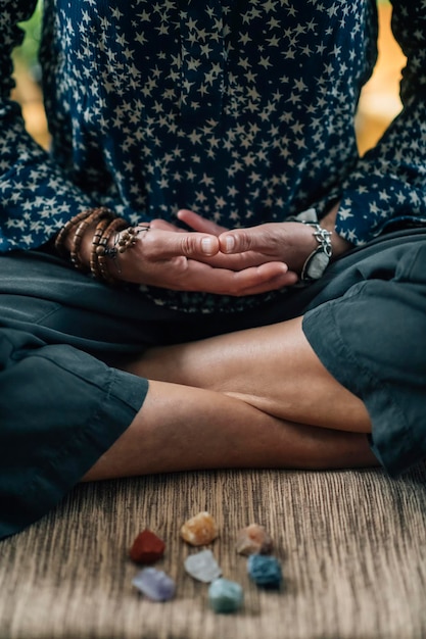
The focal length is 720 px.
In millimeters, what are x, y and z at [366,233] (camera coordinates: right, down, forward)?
(209, -118, 980)

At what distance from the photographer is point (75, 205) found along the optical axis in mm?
992

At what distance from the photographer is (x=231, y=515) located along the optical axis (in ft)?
2.70

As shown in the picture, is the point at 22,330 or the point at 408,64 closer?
the point at 22,330

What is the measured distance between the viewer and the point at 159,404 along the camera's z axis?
0.85 m

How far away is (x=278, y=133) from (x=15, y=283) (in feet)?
1.32

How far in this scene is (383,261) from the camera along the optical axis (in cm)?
87

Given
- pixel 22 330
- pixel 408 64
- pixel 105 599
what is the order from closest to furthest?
1. pixel 105 599
2. pixel 22 330
3. pixel 408 64

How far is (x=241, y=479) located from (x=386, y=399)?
204mm

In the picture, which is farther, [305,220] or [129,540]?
[305,220]

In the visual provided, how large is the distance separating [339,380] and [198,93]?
41 cm

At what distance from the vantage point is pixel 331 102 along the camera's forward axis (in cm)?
95

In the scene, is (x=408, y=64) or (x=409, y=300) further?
(x=408, y=64)

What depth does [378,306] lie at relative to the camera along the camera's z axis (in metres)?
0.83

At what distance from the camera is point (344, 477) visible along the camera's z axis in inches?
34.7

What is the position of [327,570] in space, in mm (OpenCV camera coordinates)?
(119, 261, 745)

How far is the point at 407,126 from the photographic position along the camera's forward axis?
1022 mm

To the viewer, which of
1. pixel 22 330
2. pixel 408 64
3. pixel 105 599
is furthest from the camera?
pixel 408 64

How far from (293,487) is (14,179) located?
56 cm

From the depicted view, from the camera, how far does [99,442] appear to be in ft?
2.69

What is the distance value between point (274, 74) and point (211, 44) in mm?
91

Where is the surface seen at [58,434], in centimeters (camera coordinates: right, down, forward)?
(-17, 13, 80)

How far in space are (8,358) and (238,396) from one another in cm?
28
